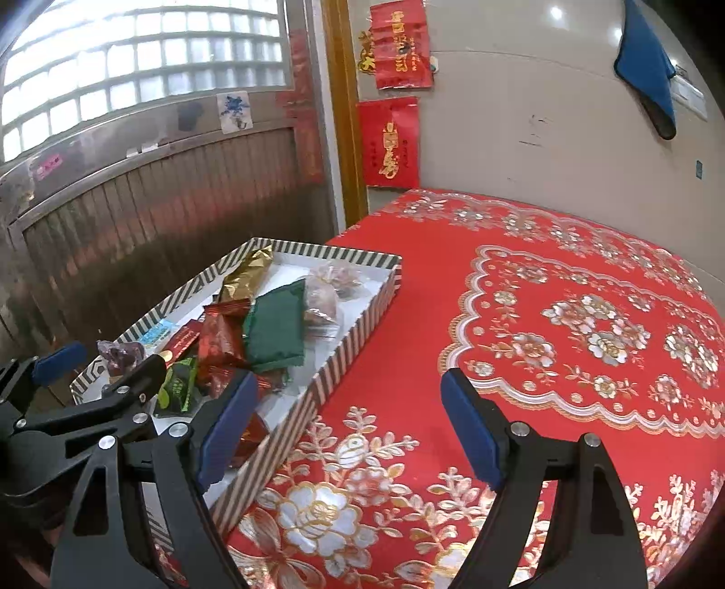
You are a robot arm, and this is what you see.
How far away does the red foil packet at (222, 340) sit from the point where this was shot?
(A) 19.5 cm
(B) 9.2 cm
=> A
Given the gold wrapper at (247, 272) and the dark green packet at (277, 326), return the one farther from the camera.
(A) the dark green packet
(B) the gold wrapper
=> B
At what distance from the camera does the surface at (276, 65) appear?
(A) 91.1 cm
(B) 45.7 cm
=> B
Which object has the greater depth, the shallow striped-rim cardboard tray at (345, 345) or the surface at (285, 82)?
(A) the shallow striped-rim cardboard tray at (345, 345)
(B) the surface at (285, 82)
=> B
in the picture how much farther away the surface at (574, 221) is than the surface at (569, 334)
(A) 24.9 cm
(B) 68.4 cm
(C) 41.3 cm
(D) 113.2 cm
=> A
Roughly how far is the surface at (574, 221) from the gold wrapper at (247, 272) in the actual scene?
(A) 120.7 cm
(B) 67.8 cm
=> B
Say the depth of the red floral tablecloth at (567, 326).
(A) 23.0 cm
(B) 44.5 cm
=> A
